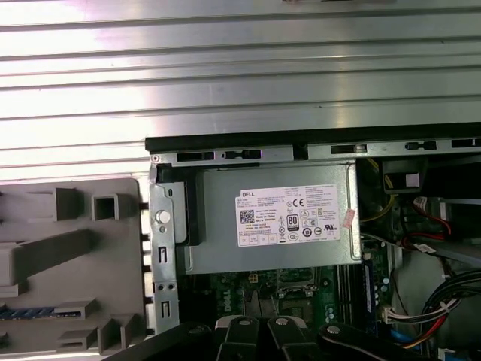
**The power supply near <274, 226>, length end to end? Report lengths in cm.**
Probably 11.1cm.

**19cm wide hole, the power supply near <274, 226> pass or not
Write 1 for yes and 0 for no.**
1

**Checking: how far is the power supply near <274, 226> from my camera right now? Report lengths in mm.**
The camera is 224mm from the power supply near <274, 226>.

